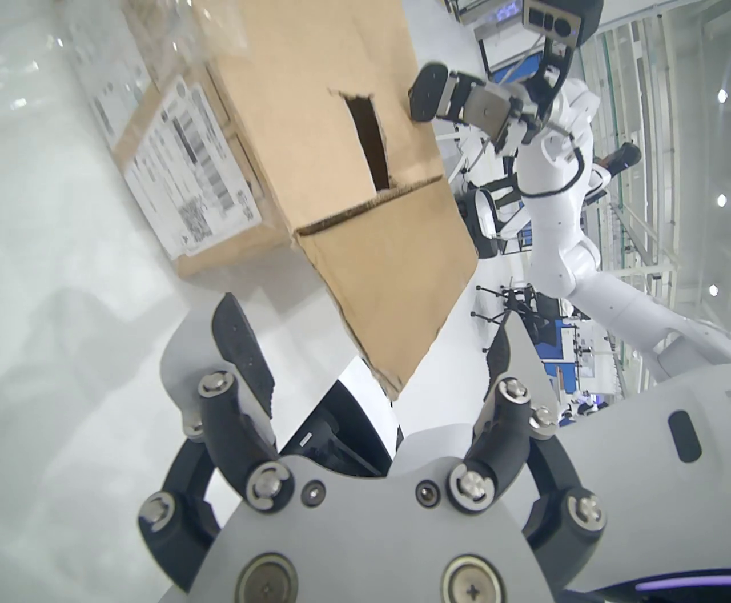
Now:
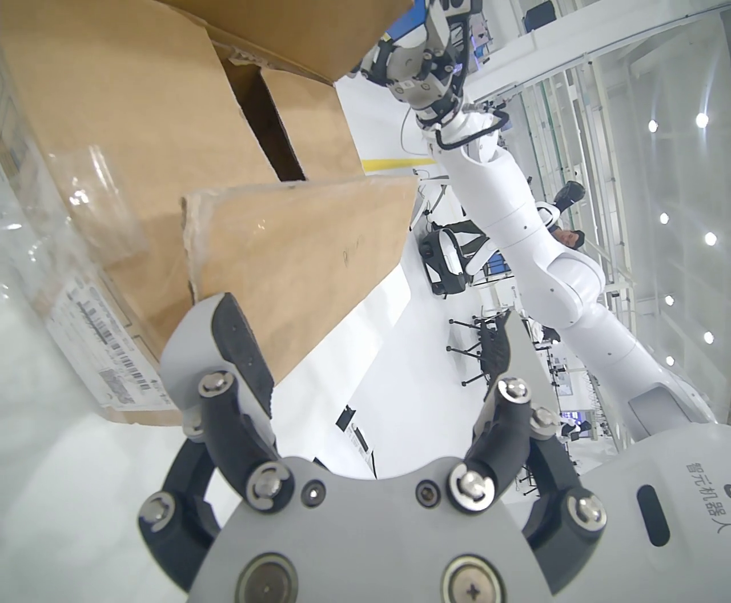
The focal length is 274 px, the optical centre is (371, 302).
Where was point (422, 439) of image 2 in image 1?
[438, 396]
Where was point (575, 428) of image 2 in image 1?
[593, 407]
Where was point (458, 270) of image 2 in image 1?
[491, 234]
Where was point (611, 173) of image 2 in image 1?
[671, 143]
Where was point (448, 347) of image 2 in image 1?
[472, 312]
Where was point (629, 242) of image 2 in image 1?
[681, 223]
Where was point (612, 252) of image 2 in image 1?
[660, 231]
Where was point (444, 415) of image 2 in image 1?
[462, 378]
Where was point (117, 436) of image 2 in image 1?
[185, 293]
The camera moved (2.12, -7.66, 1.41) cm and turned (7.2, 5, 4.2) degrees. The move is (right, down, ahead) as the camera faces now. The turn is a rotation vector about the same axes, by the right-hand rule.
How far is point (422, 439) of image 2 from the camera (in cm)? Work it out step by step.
Match in image 1: (438, 396)
Lens distortion: small
With the camera's turn undone = (438, 396) rotated by (-7.2, -5, -4.2) degrees = (424, 430)
Disparity in y = 430 − 439 = -9 px, too small to triangulate
Estimated depth ≈ 215.6 cm
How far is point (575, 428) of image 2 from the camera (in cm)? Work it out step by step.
Match in image 1: (593, 407)
Lens distortion: too large to triangulate
Estimated depth ≈ 550.6 cm
